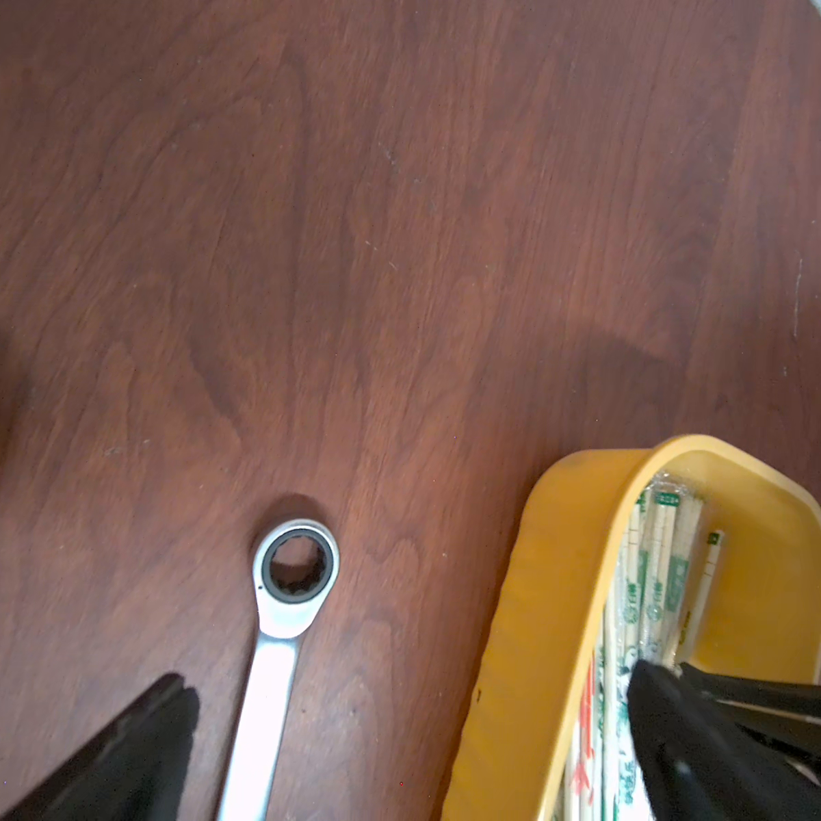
<question>To line up with the gripper, should the silver ratchet wrench at (288, 600) travel right or left across the picture?</question>
<answer>right</answer>
<question>Does a 10 centimetres forward stroke of the gripper carry the fingertips past the silver ratchet wrench at (288, 600)? Return a boolean.</question>
<answer>true</answer>
